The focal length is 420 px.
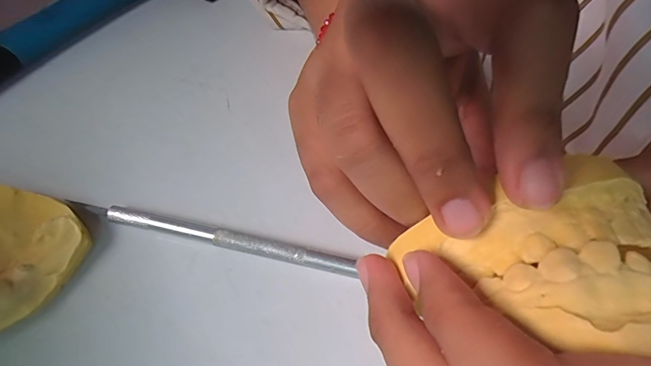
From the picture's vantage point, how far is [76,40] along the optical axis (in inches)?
9.43

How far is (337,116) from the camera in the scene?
4.17 inches

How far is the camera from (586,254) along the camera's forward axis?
87 millimetres

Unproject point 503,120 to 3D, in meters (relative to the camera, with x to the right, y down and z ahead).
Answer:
(0.040, -0.014, 0.093)

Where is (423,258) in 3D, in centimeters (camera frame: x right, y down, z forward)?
(2.4, 1.8, 10.0)

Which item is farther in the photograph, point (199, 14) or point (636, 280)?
point (199, 14)

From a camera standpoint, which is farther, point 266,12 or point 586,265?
point 266,12

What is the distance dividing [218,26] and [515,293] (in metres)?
0.26

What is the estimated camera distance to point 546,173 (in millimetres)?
90

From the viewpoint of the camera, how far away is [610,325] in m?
0.08

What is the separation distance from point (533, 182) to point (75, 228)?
168 millimetres

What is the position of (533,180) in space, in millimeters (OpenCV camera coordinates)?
(45, 0, 90)

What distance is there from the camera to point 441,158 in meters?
0.09

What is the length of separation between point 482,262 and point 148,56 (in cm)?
24.8

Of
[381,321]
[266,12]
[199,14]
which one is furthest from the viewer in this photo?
[199,14]

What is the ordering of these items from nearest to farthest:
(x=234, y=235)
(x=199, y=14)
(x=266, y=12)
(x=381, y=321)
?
(x=381, y=321) → (x=234, y=235) → (x=266, y=12) → (x=199, y=14)

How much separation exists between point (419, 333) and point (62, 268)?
14.4cm

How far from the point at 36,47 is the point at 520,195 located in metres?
0.25

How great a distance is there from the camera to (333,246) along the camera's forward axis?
0.18 metres

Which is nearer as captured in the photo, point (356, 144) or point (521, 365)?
point (521, 365)

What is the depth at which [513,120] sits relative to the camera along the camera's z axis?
3.59 inches

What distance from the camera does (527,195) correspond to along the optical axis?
0.299 ft

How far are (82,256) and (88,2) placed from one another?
15.7 centimetres
